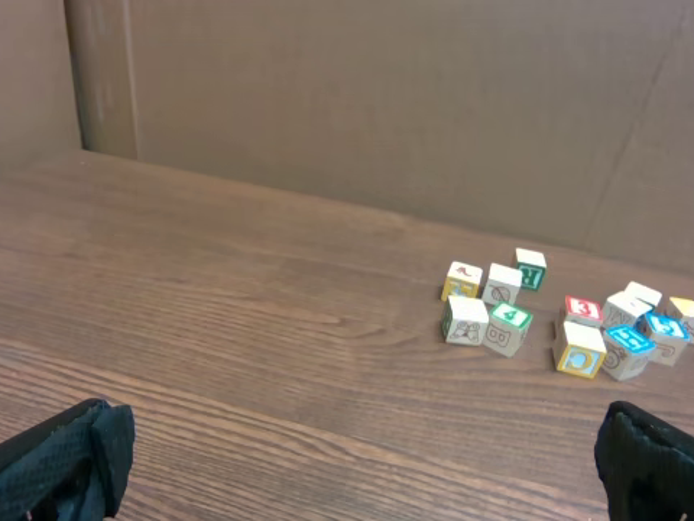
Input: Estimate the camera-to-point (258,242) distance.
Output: 51.3 cm
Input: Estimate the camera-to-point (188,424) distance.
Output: 29.5 cm
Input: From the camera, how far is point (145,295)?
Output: 40.5 cm
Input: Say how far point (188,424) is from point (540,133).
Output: 49.4 cm
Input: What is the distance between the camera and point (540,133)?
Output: 55.9 cm
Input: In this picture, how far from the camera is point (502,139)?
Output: 57.4 cm
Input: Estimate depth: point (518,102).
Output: 55.0 cm
